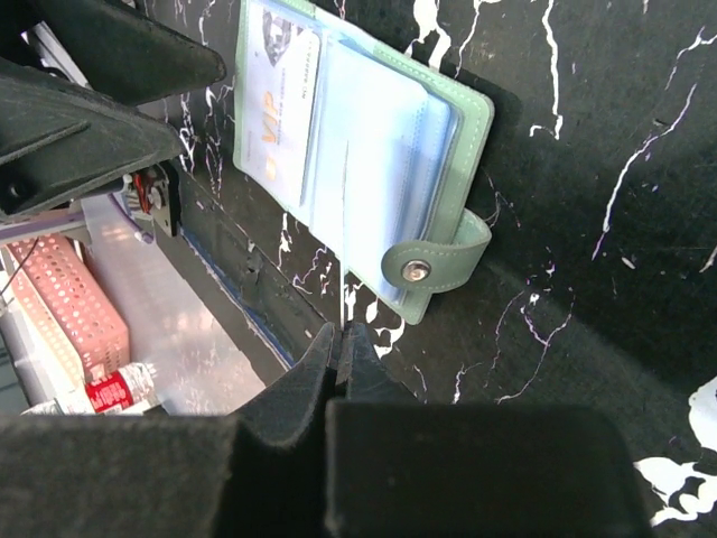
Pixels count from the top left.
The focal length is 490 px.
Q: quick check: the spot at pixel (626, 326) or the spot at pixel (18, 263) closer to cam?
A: spot at pixel (626, 326)
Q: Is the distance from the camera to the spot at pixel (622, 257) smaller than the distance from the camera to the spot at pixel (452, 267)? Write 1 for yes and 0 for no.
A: 1
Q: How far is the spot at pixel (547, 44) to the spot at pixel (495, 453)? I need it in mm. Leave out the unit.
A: 142
